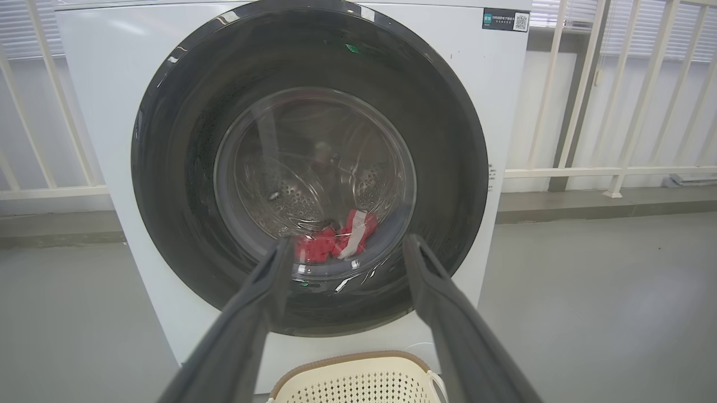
Question: Find the real distance, not the image one, between point 253,204 and point 543,167. Answer in millimeters. Format: JSON
Answer: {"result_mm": 1647}

Question: how far is it point 185,304 to point 220,153
Answer in millimeters. Format: JSON
Answer: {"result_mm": 273}

Question: Is point 543,167 more remote from the camera than point 555,38? Format: JSON
Answer: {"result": true}

Question: nearer the camera? point 253,204 or point 657,245
Format: JSON
Answer: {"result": "point 253,204"}

